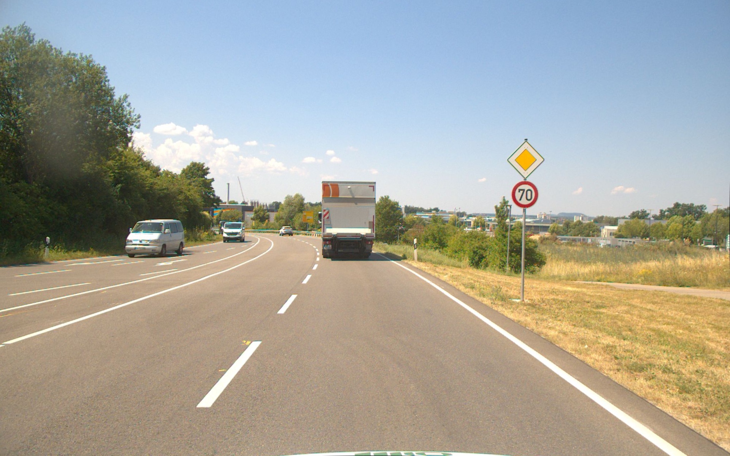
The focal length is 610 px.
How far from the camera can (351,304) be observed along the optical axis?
12047mm

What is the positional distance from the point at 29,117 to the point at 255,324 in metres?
29.3

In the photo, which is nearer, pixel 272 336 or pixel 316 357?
pixel 316 357

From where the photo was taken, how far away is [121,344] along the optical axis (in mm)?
7811

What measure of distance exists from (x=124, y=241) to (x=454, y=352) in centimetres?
3885

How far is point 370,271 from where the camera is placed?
20.8 m

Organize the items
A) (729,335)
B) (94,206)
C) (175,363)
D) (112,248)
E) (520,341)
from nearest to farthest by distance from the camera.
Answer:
(175,363), (520,341), (729,335), (112,248), (94,206)

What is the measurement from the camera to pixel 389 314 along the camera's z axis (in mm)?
10674

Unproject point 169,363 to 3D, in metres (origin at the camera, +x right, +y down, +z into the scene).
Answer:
(-2.22, 1.46, 6.76)

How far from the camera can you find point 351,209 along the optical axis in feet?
93.5

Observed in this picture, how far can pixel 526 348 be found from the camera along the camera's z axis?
770cm

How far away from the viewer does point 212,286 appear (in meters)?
15.8

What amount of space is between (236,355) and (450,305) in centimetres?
555

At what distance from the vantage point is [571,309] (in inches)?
458

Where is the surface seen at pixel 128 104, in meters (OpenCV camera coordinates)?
(-14.89, -7.02, 37.63)

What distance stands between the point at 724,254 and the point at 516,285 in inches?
691

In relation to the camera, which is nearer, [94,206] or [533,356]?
[533,356]

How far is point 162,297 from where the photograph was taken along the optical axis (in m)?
13.2

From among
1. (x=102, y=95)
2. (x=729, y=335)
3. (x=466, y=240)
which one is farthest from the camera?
(x=466, y=240)

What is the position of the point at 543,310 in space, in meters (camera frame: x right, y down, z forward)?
(3.18, 1.52, 11.34)

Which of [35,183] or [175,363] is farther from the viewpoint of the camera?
[35,183]

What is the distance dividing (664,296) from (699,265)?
41.3 feet

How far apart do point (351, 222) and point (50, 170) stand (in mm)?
21214
